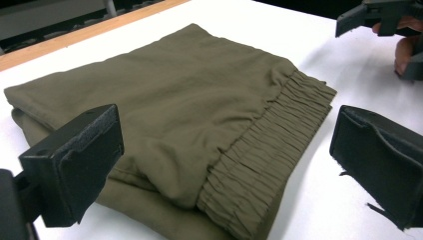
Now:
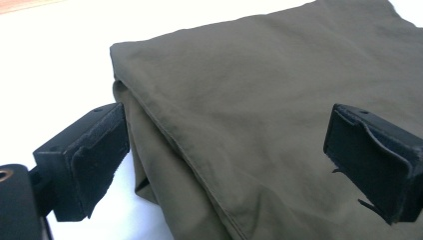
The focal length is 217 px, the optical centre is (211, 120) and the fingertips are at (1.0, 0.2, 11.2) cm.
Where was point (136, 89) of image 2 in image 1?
[31, 111]
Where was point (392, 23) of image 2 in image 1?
[207, 39]
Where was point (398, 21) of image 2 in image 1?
[210, 38]
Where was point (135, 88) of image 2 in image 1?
[30, 111]
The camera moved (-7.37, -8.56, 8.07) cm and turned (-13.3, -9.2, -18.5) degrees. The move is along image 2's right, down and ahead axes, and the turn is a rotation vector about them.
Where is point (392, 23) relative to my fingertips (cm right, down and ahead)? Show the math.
Same point in image 1: (207, 39)
Lens distortion: small
With the camera's turn undone = (207, 39) rotated by (13.3, 9.2, 18.5) degrees = (282, -17)
Shift in x = 282 − 392 = -110 px
Pixels from centre = 282 − 211 = 71 px
Depth = (focal length × move right − pixels from centre × move ahead) ÷ shift = (217 × (-7.37) − 71 × 8.07) ÷ (-110) = (-1599.29 − 572.97) ÷ (-110) = -2172.26 ÷ (-110) = 19.7 cm
Right of the camera ≈ 16.6 cm
Down from the camera ≈ -8.8 cm
Offset = (right, down, depth) − fingertips = (16.6, -8.8, 19.7) − (1.0, 0.2, 11.2) = (15.6, -9.0, 8.5) cm
Between the fingers? no
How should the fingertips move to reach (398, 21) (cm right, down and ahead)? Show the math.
Same point in image 1: (210, 38)
Lens distortion: small
With the camera's turn undone = (210, 38) rotated by (13.3, 9.2, 18.5) degrees = (286, -18)
Shift in x = 286 − 398 = -112 px
Pixels from centre = 286 − 211 = 75 px
Depth = (focal length × move right − pixels from centre × move ahead) ÷ shift = (217 × (-7.37) − 75 × 8.07) ÷ (-112) = (-1599.29 − 605.25) ÷ (-112) = -2204.54 ÷ (-112) = 19.7 cm
Right of the camera = (x − centre x) × depth ÷ focal length = (398 − 211) × 19.7 ÷ 217 = 17.0 cm
Down from the camera = (y − centre y) × depth ÷ focal length = (21 − 120) × 19.7 ÷ 217 = -9.0 cm
Offset = (right, down, depth) − fingertips = (17.0, -9.0, 19.7) − (1.0, 0.2, 11.2) = (16.0, -9.2, 8.5) cm
Between the fingers? no
